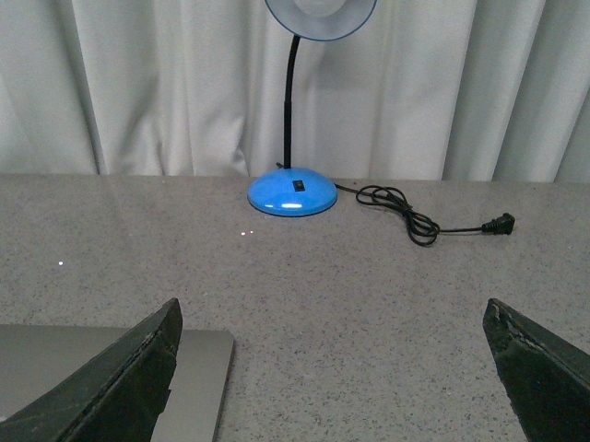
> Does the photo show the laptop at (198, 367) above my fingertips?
No.
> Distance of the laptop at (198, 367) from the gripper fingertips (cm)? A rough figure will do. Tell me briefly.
The laptop at (198, 367) lies roughly 24 centimetres from the fingertips.
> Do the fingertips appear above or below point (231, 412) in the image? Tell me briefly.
In the image, the fingertips are above point (231, 412).
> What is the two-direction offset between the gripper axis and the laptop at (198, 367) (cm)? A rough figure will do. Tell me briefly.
You'd move 9 centimetres left and 18 centimetres down.
